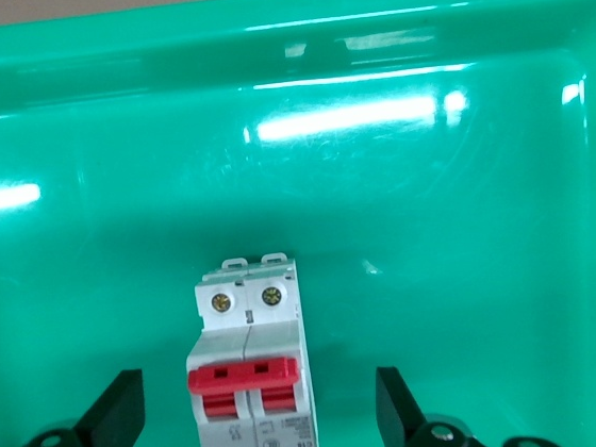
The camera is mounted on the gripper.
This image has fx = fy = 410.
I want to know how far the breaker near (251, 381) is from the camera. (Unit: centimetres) Looks like 12.5 centimeters.
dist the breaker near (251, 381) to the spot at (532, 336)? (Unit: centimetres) My estimate is 13.5 centimeters.
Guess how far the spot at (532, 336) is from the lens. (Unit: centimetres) I'd say 18.7 centimeters.
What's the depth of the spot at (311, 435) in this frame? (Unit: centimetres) It's roughly 13.1 centimeters from the lens.
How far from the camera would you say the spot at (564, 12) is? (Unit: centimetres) The spot at (564, 12) sits about 15.4 centimeters away.
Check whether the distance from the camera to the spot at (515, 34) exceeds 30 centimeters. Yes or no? No.
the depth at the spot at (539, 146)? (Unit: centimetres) Estimated at 17.7 centimeters.
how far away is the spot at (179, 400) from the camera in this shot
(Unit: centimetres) 19.0 centimeters, roughly.
